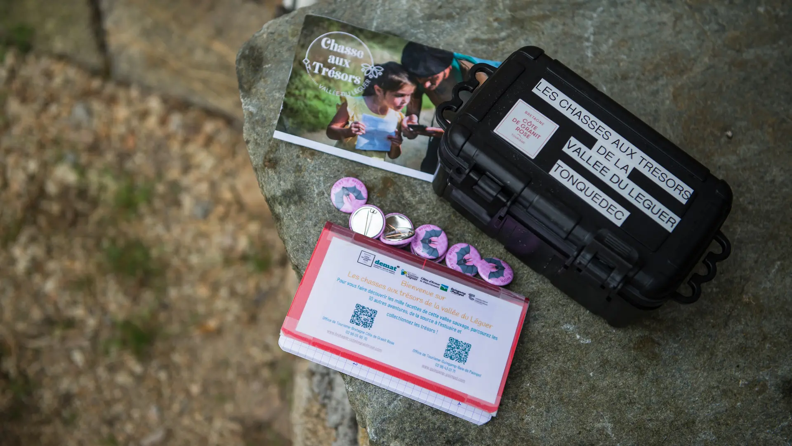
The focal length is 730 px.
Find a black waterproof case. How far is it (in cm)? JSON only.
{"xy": [581, 187], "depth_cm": 42.8}
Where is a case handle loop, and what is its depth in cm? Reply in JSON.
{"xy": [710, 270], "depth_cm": 44.8}
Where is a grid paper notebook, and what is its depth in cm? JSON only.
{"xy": [384, 381], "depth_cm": 47.4}
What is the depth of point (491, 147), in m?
0.429
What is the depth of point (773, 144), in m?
0.540
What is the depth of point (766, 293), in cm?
51.2
